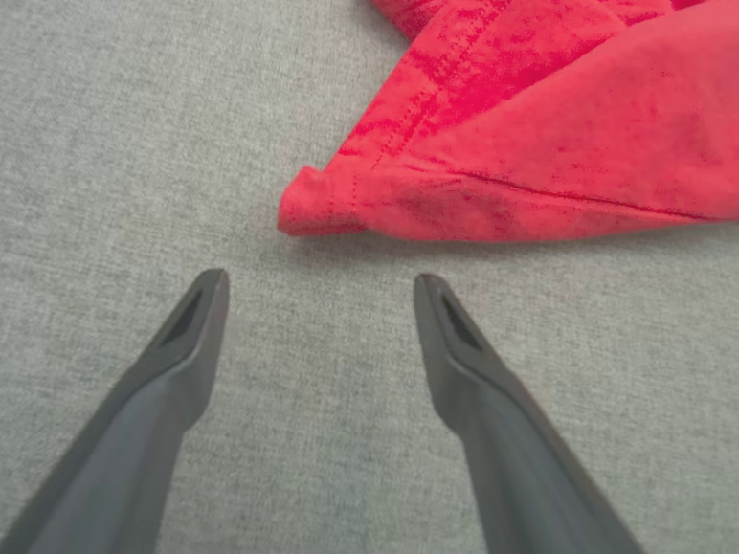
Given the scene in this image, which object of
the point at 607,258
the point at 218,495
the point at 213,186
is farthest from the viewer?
the point at 607,258

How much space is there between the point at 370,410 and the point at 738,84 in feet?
0.557

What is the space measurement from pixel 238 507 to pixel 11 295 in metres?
0.076

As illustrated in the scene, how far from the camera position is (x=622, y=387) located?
154 mm

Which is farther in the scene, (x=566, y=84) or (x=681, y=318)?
(x=681, y=318)

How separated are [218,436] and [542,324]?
0.101 meters

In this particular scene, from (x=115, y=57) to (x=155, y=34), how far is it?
17 mm

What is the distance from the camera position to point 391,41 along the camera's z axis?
7.16 inches

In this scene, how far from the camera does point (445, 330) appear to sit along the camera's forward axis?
0.300ft

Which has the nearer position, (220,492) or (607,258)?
(220,492)

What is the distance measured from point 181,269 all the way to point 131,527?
7.2 cm

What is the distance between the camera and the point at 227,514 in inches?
4.24

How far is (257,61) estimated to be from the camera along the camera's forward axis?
6.11 inches

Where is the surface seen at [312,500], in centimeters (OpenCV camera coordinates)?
(-1.4, 5.6, 11.5)

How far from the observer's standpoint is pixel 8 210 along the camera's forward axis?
0.355 feet

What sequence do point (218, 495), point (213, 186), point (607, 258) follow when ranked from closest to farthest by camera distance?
point (218, 495) → point (213, 186) → point (607, 258)

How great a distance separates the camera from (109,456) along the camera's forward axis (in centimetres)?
6.0

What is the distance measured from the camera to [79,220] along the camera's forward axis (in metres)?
0.114

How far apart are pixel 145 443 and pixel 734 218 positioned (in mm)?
200

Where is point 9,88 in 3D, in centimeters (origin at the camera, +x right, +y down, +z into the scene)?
(-10.5, -5.5, 12.0)

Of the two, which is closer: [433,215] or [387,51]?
[433,215]

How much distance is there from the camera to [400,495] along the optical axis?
123mm

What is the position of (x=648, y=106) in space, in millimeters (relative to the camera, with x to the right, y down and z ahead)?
(87, -54, 155)
